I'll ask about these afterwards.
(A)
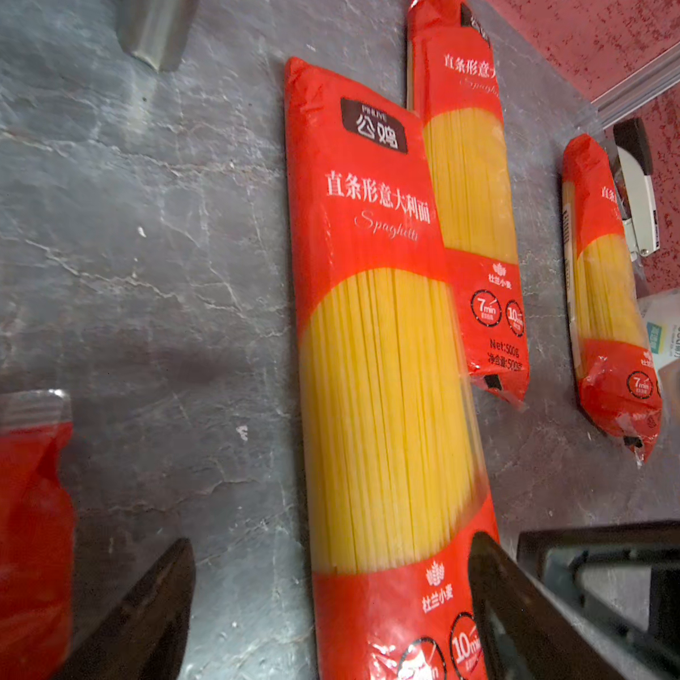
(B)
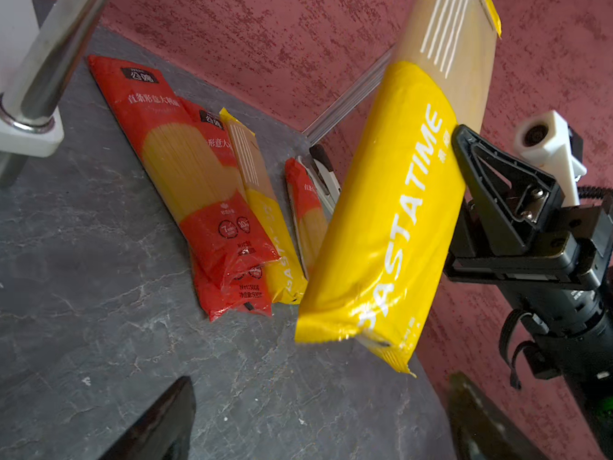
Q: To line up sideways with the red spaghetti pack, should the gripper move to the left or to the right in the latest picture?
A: left
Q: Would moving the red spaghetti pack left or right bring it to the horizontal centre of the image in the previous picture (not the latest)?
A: left
